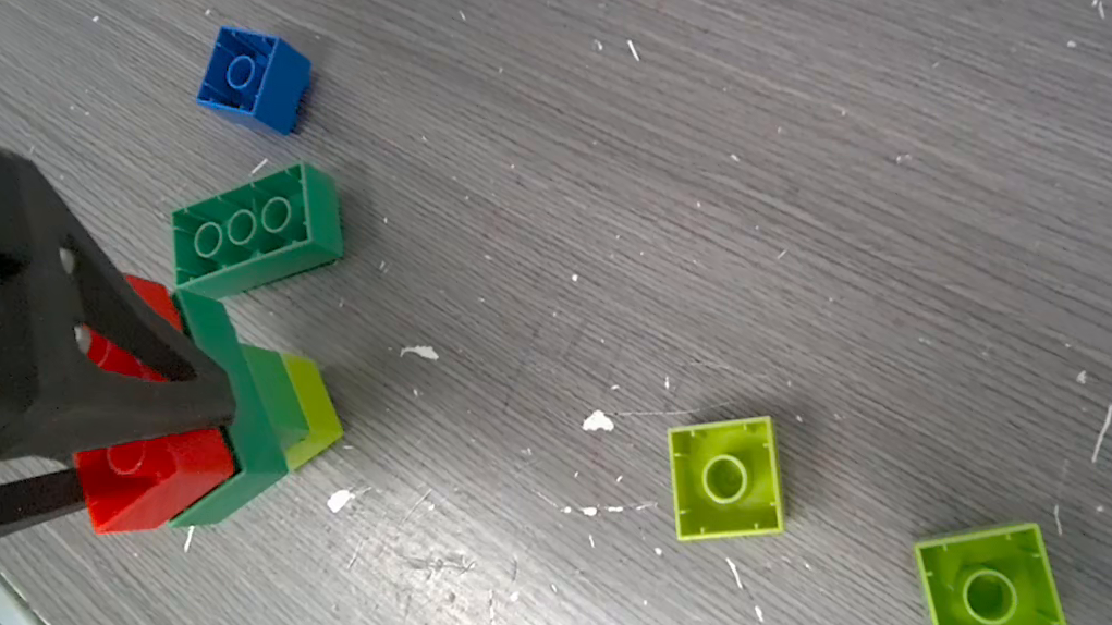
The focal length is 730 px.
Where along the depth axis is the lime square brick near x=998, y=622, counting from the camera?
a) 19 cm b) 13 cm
a
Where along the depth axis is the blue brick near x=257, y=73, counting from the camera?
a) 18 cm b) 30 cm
b
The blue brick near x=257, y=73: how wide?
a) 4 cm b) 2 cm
a
